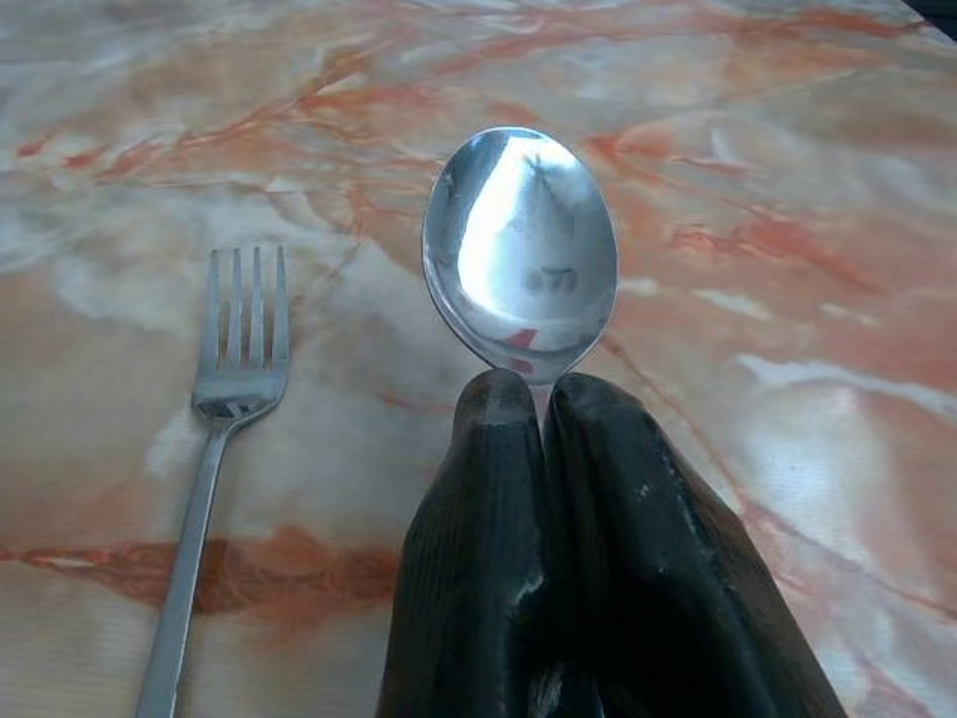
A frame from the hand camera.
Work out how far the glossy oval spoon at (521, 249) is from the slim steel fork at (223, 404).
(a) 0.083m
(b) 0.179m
(a)
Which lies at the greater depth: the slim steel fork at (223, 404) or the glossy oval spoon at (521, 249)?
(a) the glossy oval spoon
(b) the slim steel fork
(b)
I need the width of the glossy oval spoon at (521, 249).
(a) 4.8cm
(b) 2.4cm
(a)
